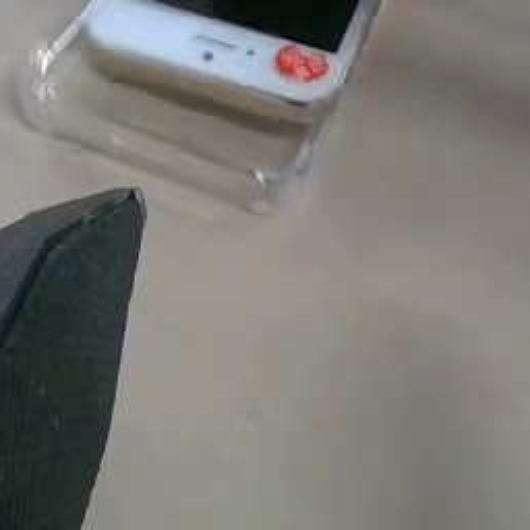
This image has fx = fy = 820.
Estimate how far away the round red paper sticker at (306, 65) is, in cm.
17.0
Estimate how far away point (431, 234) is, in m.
0.161
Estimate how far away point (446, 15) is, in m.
0.210
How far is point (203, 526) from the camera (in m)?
0.115
